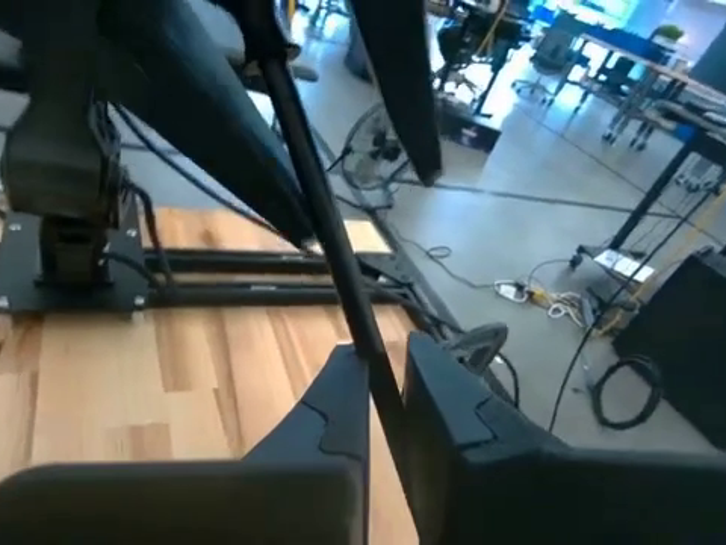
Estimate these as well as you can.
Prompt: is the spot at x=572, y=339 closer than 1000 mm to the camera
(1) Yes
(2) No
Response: 2

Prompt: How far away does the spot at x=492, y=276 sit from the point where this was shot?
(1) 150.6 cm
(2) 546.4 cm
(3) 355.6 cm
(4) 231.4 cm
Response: 4

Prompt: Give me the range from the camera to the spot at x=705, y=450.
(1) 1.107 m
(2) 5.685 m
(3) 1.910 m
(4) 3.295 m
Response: 3

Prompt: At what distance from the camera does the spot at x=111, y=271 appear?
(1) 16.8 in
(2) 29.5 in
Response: 1

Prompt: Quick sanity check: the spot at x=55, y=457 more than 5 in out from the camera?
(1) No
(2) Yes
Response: 2

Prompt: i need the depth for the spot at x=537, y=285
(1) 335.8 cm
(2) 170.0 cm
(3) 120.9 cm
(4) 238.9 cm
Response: 4

